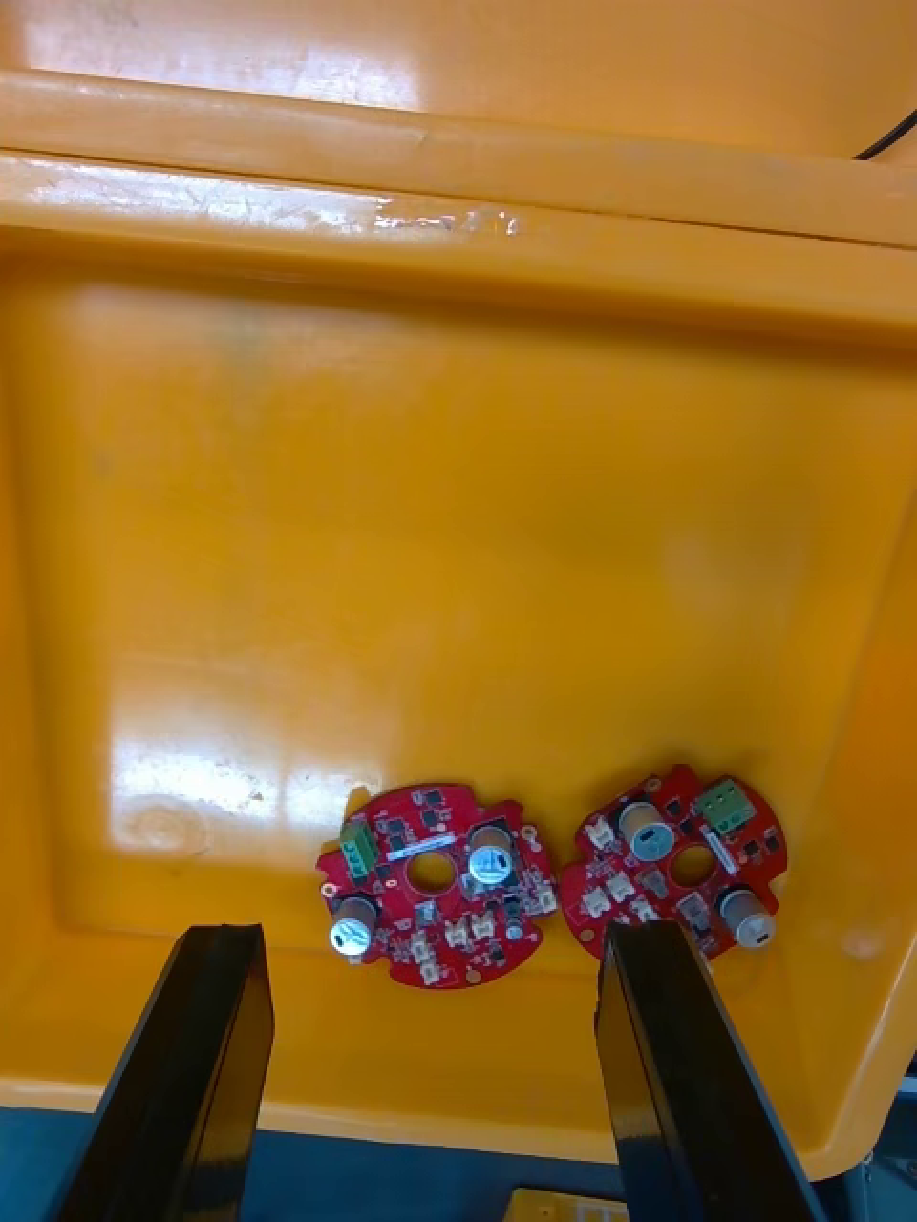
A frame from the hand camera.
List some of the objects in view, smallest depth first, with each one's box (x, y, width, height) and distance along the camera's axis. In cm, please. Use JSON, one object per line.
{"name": "yellow plastic tray", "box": [0, 73, 917, 1103], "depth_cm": 24.5}
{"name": "red circuit board", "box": [560, 766, 227, 193], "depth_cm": 28.6}
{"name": "red circuit board", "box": [317, 783, 241, 206], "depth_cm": 29.8}

